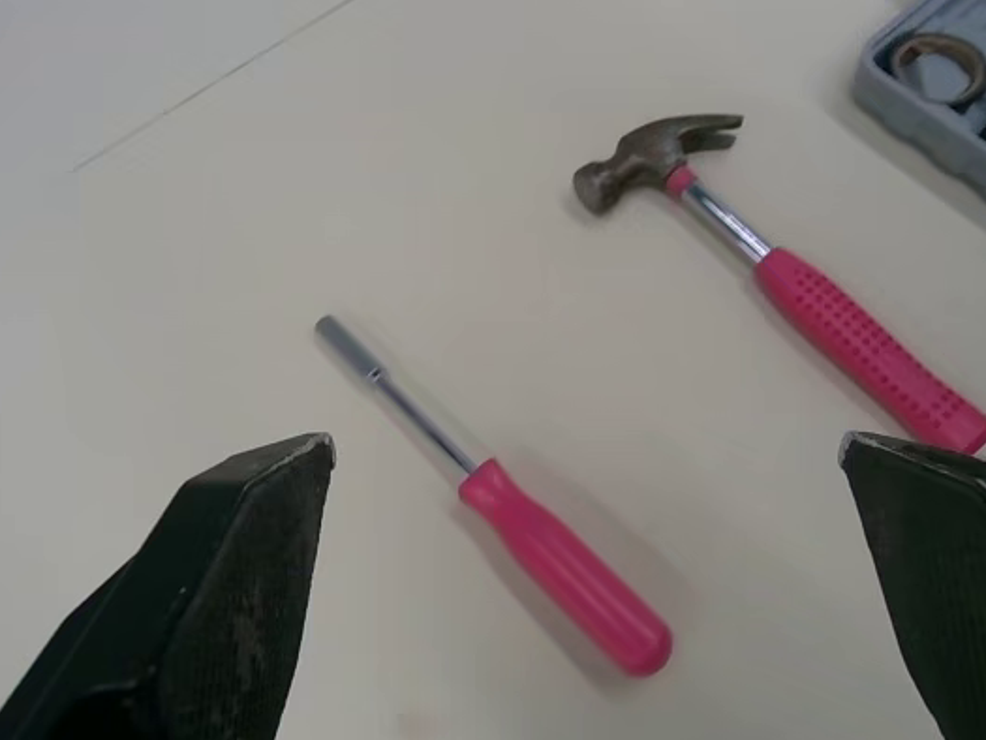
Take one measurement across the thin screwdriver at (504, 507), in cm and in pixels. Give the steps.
Actual span: about 17.4 cm
Opposite edges: (319, 322), (662, 665)
Apparent span = sqrt((662 - 319)^2 + (665 - 322)^2) = 485 px
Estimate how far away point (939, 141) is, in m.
0.303
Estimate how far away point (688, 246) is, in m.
0.298
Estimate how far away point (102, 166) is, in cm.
32.4
